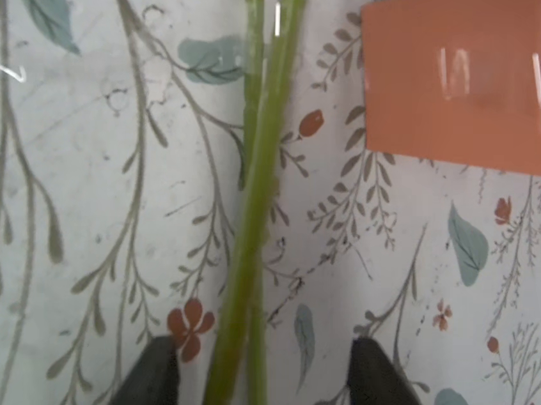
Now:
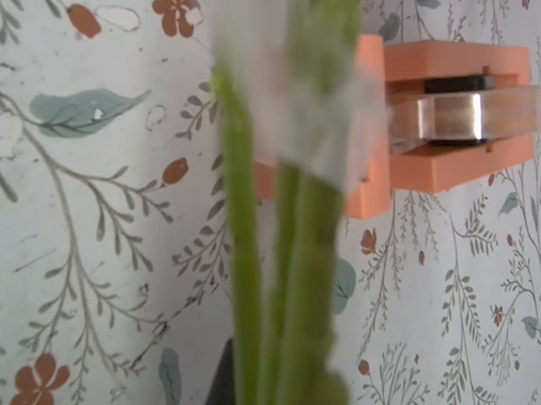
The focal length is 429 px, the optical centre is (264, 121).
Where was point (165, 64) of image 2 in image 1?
[302, 9]
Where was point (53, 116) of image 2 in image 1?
[198, 61]
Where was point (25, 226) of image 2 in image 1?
[175, 171]
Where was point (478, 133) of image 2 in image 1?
out of view
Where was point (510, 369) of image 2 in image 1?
out of view
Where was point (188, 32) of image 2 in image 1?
out of view
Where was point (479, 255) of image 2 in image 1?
out of view
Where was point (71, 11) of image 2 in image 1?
out of view
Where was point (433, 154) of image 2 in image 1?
out of view
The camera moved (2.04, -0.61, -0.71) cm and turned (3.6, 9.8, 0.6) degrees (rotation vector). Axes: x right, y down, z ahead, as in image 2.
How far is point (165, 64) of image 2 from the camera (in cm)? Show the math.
In image 1: (302, 9)
Lens distortion: small, but non-square pixels can throw off triangulation
Estimated depth ≈ 13.5 cm
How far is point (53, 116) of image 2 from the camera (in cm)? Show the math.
In image 1: (198, 61)
Lens distortion: small
Corrected for the turn = (198, 61) rotated by (-3.6, -9.8, -0.6) degrees = (120, 87)
Parallax in x = 120 - 53 = 67 px
Pixels from centre = 120 - 264 = -144 px
Depth = (focal length * move right - pixels from centre * move ahead) / parallax = (429 * 2.04 - (-144) * (-0.71)) / 67 = (875.16 - 102.24) / 67 = 772.92 / 67 = 11.5 cm
